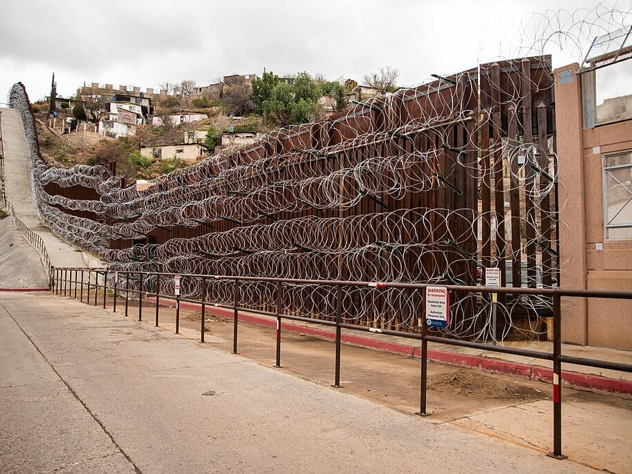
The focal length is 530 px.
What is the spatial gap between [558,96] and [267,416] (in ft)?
24.5

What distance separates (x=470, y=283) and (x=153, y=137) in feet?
234

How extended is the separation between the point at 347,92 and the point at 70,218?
31.9 metres

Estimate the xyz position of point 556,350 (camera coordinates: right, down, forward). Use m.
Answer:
(1.81, 0.86, 4.03)

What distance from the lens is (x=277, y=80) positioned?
67.4 m

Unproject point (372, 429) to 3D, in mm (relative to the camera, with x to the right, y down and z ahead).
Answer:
(493, 1669, 4606)

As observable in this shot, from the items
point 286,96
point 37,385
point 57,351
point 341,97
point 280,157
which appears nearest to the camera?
point 37,385

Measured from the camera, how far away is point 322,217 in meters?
13.1

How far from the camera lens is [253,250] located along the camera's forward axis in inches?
617

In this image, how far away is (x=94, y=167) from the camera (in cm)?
2874

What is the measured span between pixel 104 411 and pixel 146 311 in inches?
467

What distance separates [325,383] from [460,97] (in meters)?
6.24

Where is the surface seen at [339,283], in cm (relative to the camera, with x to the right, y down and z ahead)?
(28, 55, 626)

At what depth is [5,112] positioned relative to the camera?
2952 inches

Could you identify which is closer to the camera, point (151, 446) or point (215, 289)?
point (151, 446)

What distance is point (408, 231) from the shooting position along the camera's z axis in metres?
10.7

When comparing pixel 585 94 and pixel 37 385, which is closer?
pixel 37 385

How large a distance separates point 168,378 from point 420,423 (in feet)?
10.1

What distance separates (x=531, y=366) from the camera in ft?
24.8

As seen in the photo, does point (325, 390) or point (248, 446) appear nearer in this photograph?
point (248, 446)

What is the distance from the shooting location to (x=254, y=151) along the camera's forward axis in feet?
54.4

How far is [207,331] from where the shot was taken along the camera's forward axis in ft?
37.3

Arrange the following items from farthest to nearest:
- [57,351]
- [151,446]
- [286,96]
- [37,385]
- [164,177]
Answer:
[286,96]
[164,177]
[57,351]
[37,385]
[151,446]
